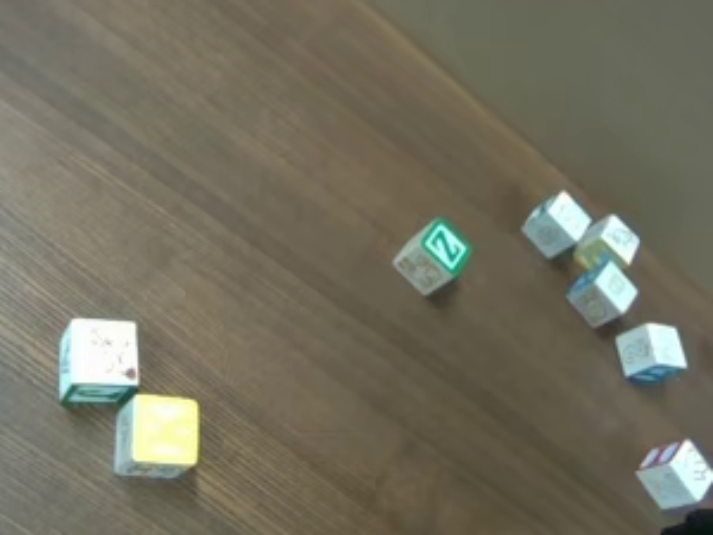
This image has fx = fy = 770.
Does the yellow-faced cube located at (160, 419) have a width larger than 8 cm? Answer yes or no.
No.
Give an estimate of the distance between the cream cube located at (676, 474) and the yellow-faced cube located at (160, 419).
Straight line: 33.2 cm.
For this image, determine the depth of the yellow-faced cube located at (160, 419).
It's roughly 34.0 cm from the lens.
